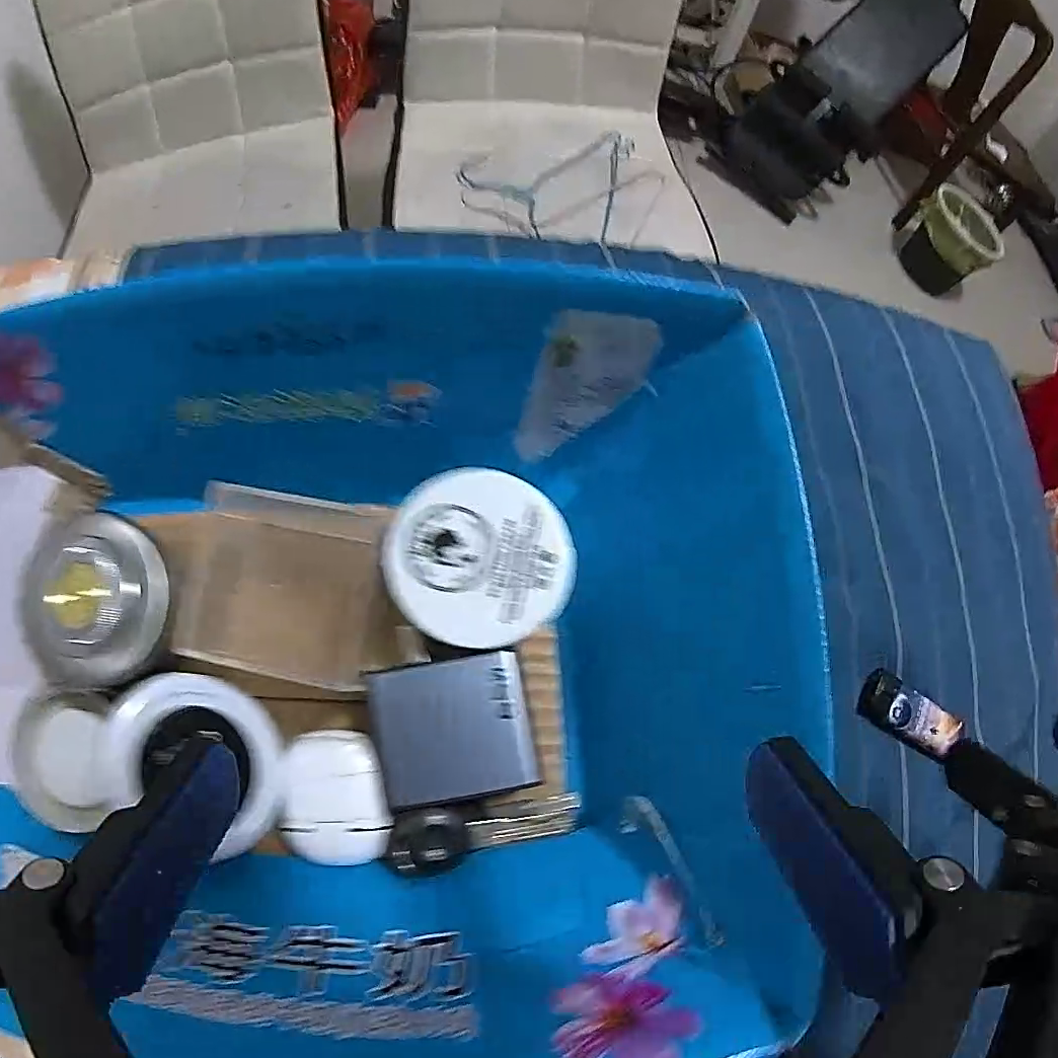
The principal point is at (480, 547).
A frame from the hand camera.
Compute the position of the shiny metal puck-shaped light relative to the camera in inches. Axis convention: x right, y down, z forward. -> (-5.7, 0.4, 7.7)
